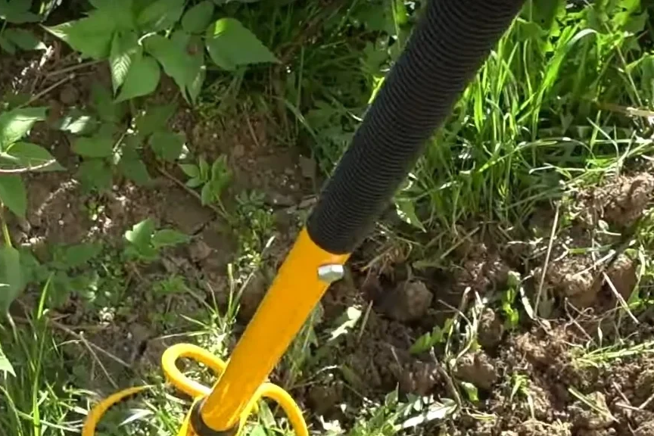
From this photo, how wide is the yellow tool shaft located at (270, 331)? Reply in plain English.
Best guess: 0.04 m.
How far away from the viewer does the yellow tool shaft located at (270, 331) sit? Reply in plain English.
I'd say 1.28 m.
